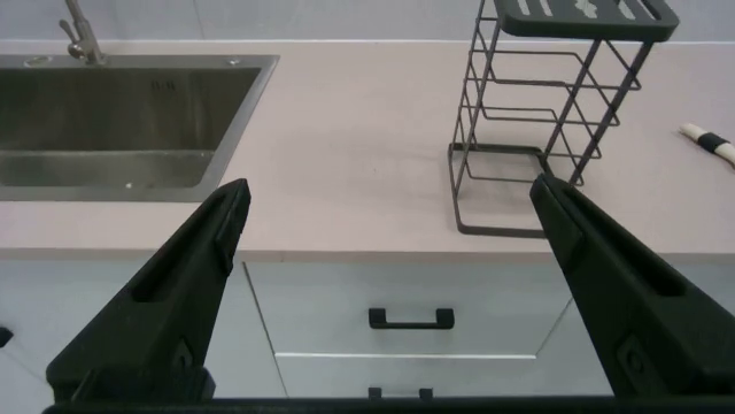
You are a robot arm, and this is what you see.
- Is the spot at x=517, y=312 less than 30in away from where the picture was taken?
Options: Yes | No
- Yes
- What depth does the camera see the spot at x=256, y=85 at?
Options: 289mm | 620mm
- 620mm
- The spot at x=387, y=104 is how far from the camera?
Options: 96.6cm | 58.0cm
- 58.0cm
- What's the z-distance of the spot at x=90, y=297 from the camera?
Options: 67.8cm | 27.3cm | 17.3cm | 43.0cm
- 43.0cm
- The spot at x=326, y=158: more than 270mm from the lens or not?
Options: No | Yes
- Yes
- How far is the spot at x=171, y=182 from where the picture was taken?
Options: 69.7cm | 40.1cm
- 69.7cm
